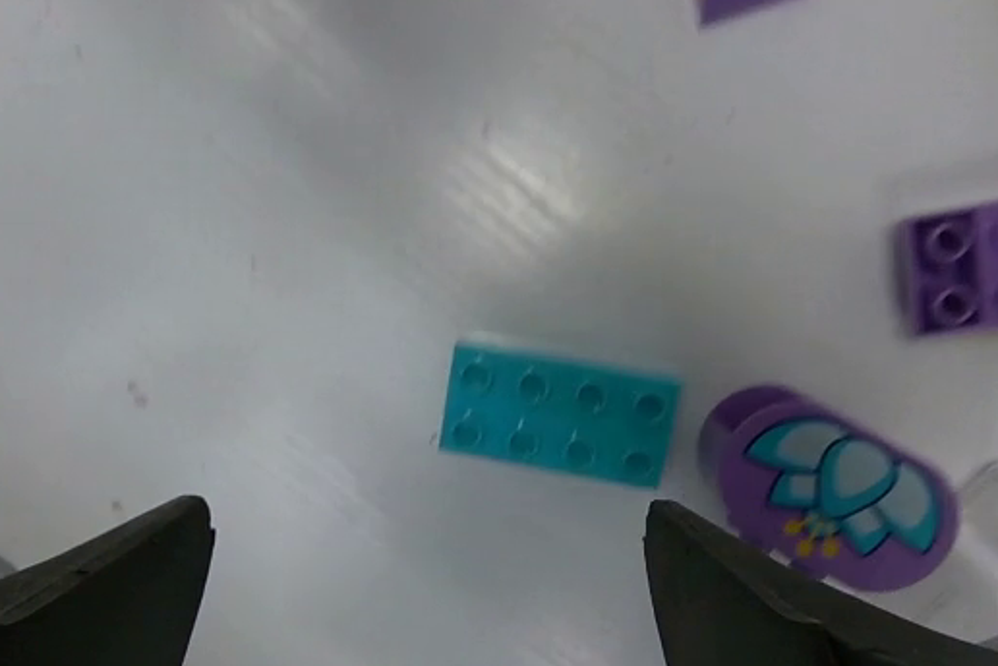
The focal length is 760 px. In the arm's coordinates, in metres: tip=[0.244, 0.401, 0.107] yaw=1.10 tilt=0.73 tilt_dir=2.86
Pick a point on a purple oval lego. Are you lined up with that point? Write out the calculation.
Purple oval lego: pixel (834, 486)
Spot straight below the gripper: (474, 450)
Error right in the picture: about 0.093 m
Error up in the picture: about -0.004 m
Picture right, in the arm's axes = (cos(yaw), sin(yaw)) = (cos(1.10), sin(1.10)) = (0.454, 0.891)
Picture up, in the arm's axes = (-sin(yaw), cos(yaw)) = (-0.891, 0.454)
Move = error right * picture right + error up * picture up = 0.093 * (0.454, 0.891) + (-0.004) * (-0.891, 0.454) = (0.046, 0.081) m
Goal = tip + move = (0.244, 0.401) + (0.046, 0.081) = (0.290, 0.482) m
Distance to move = sqrt(0.046^2 + 0.081^2) = 0.093 m
Lined up (within 0.02 m)? 0.093 >= 0.02, so no
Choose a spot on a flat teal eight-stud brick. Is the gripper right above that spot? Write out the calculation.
Flat teal eight-stud brick: pixel (561, 411)
Spot straight below the gripper: (474, 450)
Error right in the picture: about 0.023 m
Error up in the picture: about 0.012 m
Picture right, in the arm's axes = (cos(yaw), sin(yaw)) = (cos(1.10), sin(1.10)) = (0.454, 0.891)
Picture up, in the arm's axes = (-sin(yaw), cos(yaw)) = (-0.891, 0.454)
Move = error right * picture right + error up * picture up = 0.023 * (0.454, 0.891) + 0.012 * (-0.891, 0.454) = (0.000, 0.026) m
Goal = tip + move = (0.244, 0.401) + (0.000, 0.026) = (0.244, 0.427) m
Distance to move = sqrt(0.000^2 + 0.026^2) = 0.026 m
Lined up (within 0.02 m)? 0.026 >= 0.02, so no
